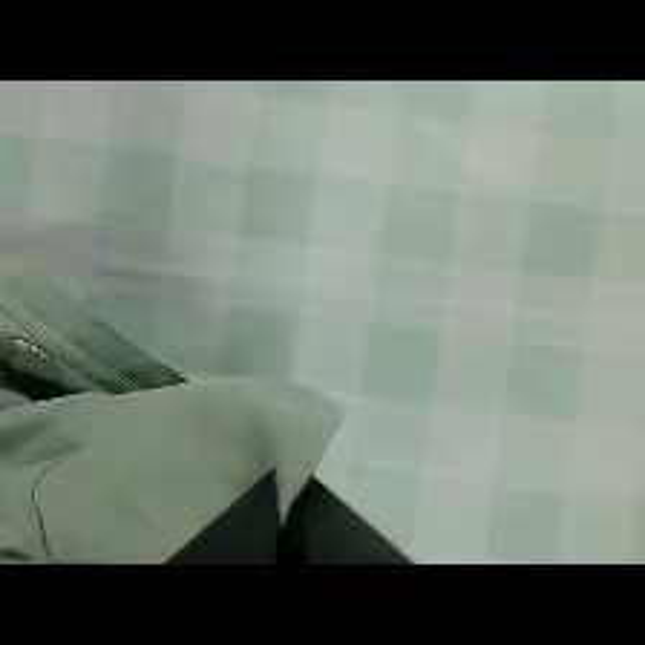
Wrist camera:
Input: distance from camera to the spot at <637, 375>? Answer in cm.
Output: Looks like 36.5 cm.
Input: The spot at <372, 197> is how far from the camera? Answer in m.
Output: Around 0.368 m.
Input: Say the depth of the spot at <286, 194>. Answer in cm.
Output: Around 36.9 cm.
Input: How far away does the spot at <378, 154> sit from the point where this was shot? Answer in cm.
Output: The spot at <378, 154> sits about 36.9 cm away.
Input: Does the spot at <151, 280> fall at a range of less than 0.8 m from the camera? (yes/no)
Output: Yes.
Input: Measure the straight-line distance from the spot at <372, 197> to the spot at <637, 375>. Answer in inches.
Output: 6.9 in
